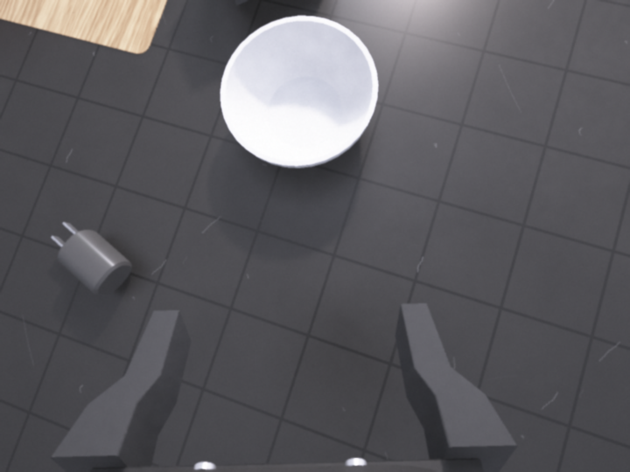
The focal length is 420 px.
(1) What's the camera's distance to the bowl at (299, 91), in cm? Tell me briefly.
Solution: Somewhere near 31.0 cm.
(2) Checking: how far is the plug at (93, 260) from my camera right now, in cm? Tell me briefly.
Solution: 28.3 cm, roughly.
(3) Range to the surface at (416, 210), in cm? Tell me briefly.
Solution: About 29.3 cm from the camera.
(4) How far into the scene is the surface at (346, 259), counting from the camera, in cm? Tell me briefly.
Solution: 29.4 cm, roughly.
(5) distance from camera to the surface at (374, 205), in cm? Tell me briefly.
Solution: Estimated at 29.7 cm.
